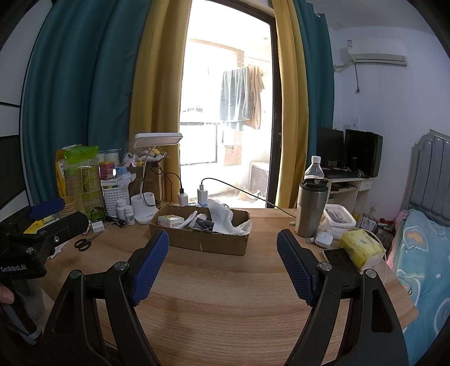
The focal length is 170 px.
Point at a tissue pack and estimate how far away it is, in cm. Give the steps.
Position in the image: (169, 221)
Opposite edges: (157, 221), (184, 221)
Apparent span = 184 - 157 = 27 px
Real span ≈ 7.5 cm
Depth = focal length * real span / apparent span = 170 * 7.5 / 27 = 47.2 cm
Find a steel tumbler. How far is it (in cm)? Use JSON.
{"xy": [311, 208], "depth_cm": 43.4}
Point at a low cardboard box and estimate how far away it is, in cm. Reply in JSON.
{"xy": [197, 239], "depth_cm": 40.7}
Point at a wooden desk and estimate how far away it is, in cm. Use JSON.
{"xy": [225, 296], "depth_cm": 28.8}
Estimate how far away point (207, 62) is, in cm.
162.7
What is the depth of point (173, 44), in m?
0.57
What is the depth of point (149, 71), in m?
0.59
